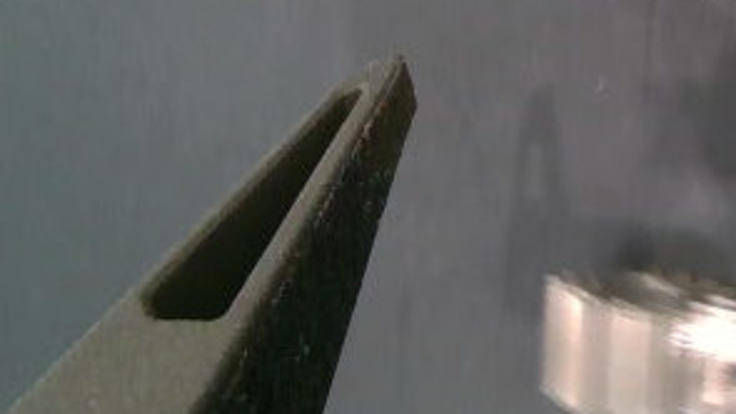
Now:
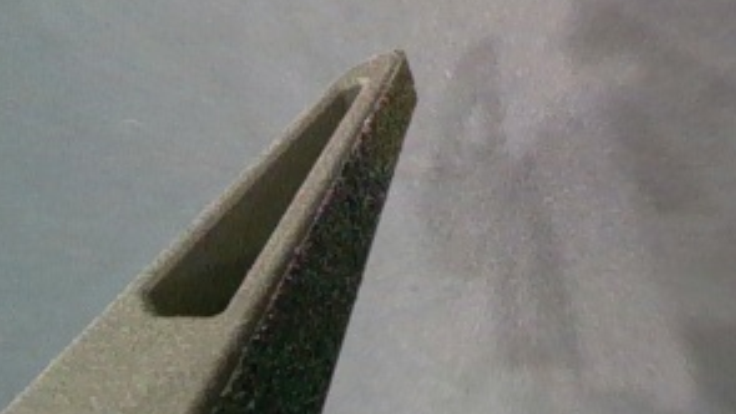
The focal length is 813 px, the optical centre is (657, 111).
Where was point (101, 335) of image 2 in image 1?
on the gripper
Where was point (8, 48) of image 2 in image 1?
out of view
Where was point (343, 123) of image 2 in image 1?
on the gripper
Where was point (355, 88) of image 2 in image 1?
on the gripper
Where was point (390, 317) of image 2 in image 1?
out of view
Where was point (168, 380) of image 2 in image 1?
on the gripper
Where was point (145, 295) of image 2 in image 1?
on the gripper
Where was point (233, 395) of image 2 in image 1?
on the gripper
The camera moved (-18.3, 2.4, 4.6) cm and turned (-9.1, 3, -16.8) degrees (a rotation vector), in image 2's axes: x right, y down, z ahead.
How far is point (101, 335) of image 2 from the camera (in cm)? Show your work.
Match in image 1: it moves with the camera, so can't triangulate
Depth by eye ≈ 7.3 cm
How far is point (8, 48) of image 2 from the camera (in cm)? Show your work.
Match in image 1: out of view, so can't triangulate
Depth by eye ≈ 18.7 cm
